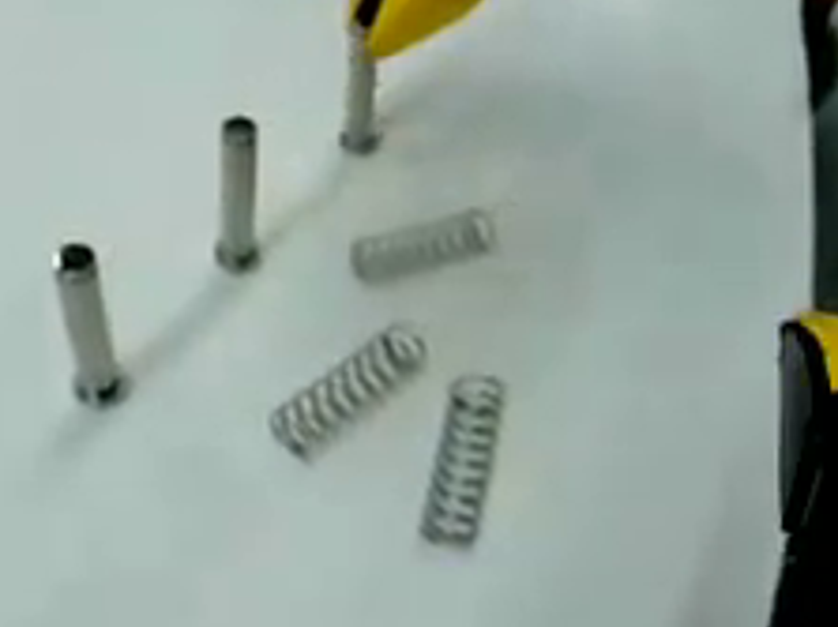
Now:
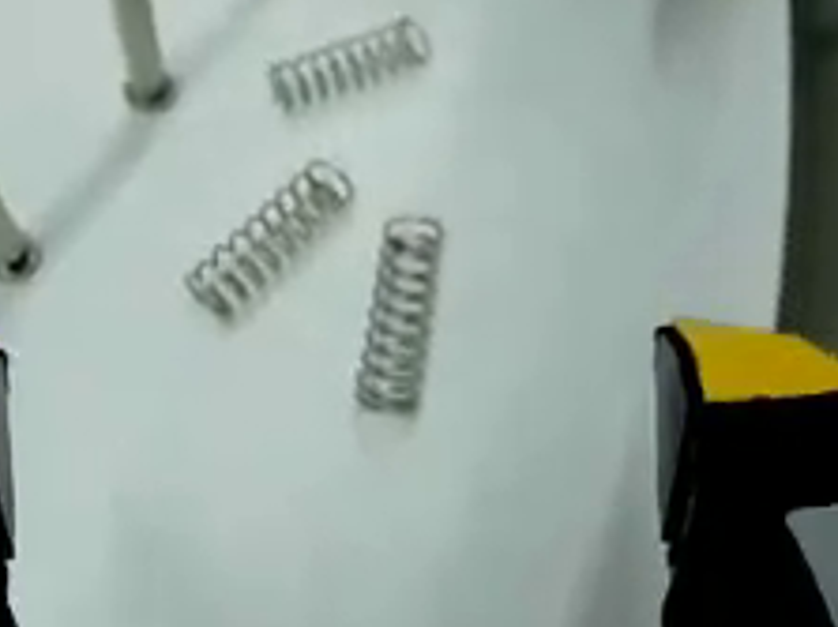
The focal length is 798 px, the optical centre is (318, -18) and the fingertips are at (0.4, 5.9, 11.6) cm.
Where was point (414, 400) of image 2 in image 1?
[474, 536]
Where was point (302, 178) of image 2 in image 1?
[379, 340]
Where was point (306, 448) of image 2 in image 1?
[372, 577]
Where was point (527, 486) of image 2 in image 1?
[575, 614]
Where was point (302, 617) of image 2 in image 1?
out of view
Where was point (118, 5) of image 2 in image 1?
[226, 173]
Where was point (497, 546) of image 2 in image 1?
out of view
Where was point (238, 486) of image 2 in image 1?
[309, 601]
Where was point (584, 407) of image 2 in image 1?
[640, 554]
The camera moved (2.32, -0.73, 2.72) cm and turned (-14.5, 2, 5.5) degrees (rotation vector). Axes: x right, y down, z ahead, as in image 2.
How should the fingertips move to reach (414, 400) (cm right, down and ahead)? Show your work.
Match in image 1: (474, 536)
Lens distortion: too large to triangulate
Depth by eye: about 17.7 cm
Right of the camera: about 2.4 cm
Down from the camera: about 10.4 cm
From the fingertips = (right, down, depth) - fingertips = (2.4, 10.4, 17.7) - (0.4, 5.9, 11.6) = (2.0, 4.5, 6.1) cm
Would closing now pinch that exact spot? no
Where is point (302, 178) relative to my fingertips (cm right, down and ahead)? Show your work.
Match in image 1: (379, 340)
Lens distortion: too large to triangulate
Depth by eye: about 22.3 cm
Right of the camera = (x - centre x) * depth / focal length = (302 - 318) * 22.3 / 798 = -0.4 cm
Down from the camera = (y - centre y) * depth / focal length = (178 - (-18)) * 22.3 / 798 = 5.5 cm
From the fingertips = (right, down, depth) - fingertips = (-0.4, 5.5, 22.3) - (0.4, 5.9, 11.6) = (-0.8, -0.4, 10.7) cm
Would closing now pinch that exact spot? no
